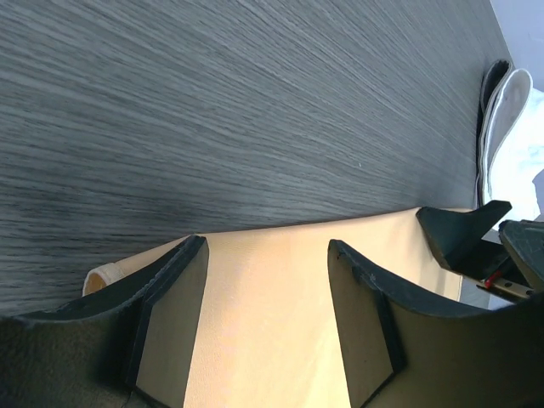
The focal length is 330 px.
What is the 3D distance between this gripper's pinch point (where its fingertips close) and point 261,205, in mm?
36

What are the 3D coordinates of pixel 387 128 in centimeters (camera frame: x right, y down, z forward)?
(9.3, -6.2, 26.9)

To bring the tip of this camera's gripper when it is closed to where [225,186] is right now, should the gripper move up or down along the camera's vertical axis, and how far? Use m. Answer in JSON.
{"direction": "up", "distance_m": 0.028}

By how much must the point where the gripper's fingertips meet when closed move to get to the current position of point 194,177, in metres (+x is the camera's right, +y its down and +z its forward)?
(-0.032, -0.031, -0.001)

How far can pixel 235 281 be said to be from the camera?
17.2 cm

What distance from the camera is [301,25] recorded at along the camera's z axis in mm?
185

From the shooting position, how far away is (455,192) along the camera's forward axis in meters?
0.414

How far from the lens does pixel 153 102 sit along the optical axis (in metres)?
0.132

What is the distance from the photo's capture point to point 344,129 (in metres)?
0.227

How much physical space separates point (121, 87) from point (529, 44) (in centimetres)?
61.5

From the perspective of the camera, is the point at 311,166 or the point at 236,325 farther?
the point at 311,166

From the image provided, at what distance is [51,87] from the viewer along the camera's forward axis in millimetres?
107

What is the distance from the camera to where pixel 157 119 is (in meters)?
0.133

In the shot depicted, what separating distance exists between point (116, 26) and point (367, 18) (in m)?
0.179

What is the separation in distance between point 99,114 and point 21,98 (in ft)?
0.073

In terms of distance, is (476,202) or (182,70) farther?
(476,202)

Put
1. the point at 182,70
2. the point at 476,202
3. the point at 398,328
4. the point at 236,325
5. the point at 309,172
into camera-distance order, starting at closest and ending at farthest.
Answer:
1. the point at 398,328
2. the point at 182,70
3. the point at 236,325
4. the point at 309,172
5. the point at 476,202

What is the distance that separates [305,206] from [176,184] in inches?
3.53

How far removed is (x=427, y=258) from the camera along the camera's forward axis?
1.191ft

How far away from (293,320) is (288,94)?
0.136 metres

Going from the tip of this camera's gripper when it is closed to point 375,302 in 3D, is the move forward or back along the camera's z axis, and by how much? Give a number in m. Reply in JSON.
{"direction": "back", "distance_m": 0.065}

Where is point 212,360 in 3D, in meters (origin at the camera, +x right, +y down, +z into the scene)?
(-0.030, 0.078, 0.166)

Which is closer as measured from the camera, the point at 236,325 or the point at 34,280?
the point at 34,280

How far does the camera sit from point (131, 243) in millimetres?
132

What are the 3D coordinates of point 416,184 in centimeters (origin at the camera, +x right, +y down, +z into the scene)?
(13.9, -2.1, 32.3)

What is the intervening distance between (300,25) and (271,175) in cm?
8.5

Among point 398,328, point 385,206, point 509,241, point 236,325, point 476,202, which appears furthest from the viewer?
point 476,202
